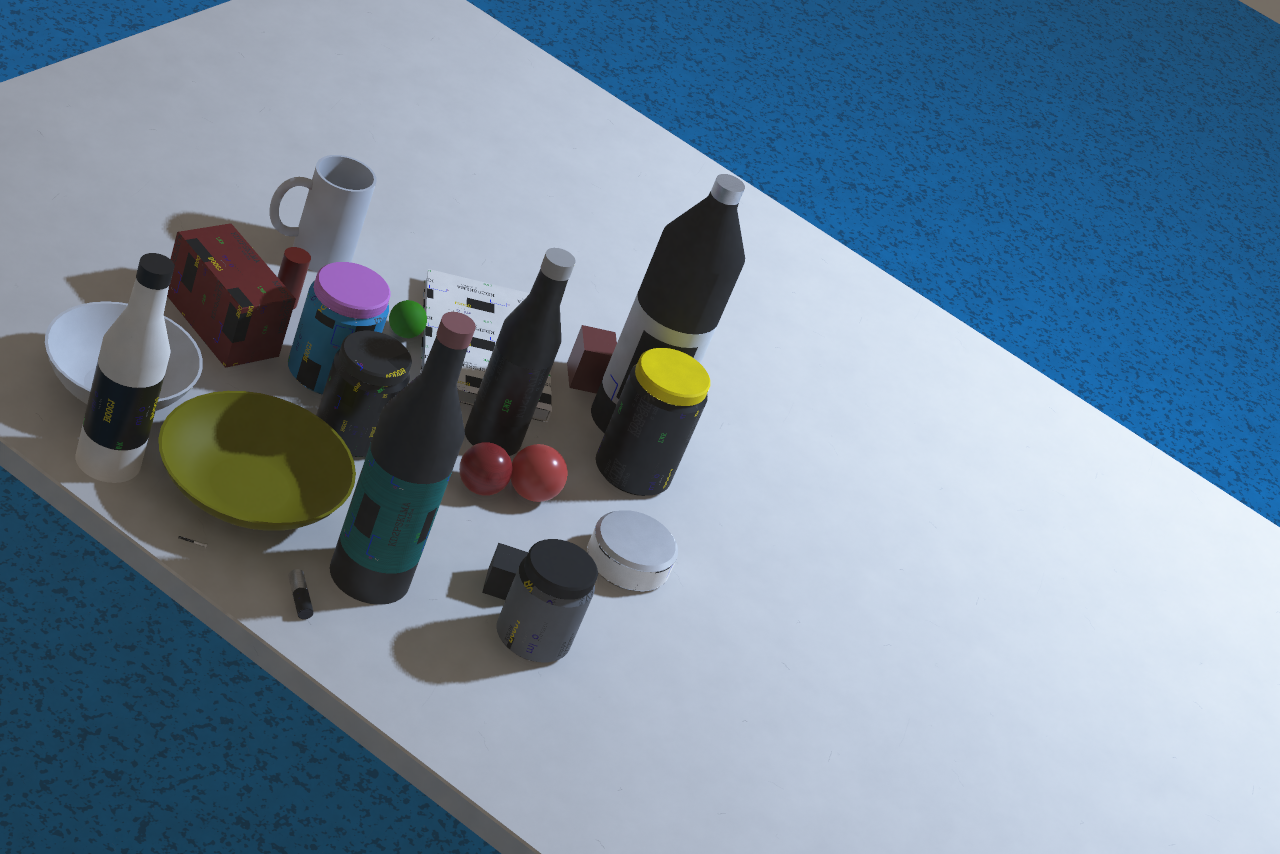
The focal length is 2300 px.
Tell me if the can near <632, 550> is wider than 0.04 meters. (Y/N)
Y
